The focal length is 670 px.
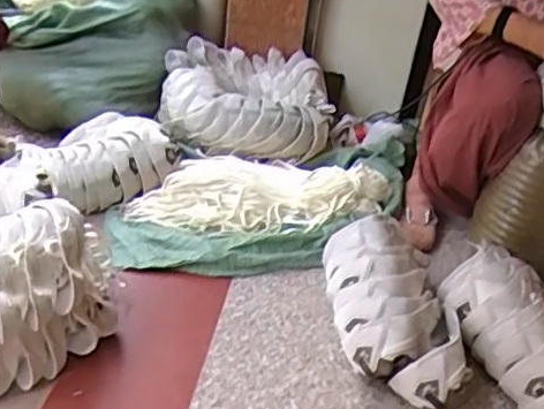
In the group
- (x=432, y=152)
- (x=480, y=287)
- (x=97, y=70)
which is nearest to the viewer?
(x=480, y=287)

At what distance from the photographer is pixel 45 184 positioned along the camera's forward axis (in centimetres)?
117.2

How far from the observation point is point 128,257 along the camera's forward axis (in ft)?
4.395

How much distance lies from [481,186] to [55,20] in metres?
1.166

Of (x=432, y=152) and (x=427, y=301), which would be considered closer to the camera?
(x=427, y=301)

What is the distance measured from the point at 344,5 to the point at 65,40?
2.486 ft

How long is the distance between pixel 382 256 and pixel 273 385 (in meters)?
0.287

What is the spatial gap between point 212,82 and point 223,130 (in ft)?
0.466

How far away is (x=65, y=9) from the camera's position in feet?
5.836

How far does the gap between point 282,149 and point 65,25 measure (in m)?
0.706

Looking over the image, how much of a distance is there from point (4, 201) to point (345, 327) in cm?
63.0

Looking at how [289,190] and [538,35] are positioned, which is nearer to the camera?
[538,35]

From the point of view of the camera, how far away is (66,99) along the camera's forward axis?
1.906 metres

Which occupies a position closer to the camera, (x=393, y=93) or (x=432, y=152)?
(x=432, y=152)

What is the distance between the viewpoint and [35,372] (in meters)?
1.060

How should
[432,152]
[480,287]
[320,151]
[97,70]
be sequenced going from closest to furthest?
[480,287] → [432,152] → [320,151] → [97,70]

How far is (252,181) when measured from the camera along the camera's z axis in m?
1.466

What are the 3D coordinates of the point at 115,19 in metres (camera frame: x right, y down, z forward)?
(-0.392, -0.465, 1.673)

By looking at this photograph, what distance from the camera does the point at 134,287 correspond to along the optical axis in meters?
1.269

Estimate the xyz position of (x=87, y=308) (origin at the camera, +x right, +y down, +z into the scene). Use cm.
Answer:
(-31.9, 17.9, 115.2)

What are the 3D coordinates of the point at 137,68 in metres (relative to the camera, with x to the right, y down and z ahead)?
(-0.337, -0.342, 1.677)

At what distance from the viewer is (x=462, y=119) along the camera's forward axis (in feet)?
4.138

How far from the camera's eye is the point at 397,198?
148.9 cm
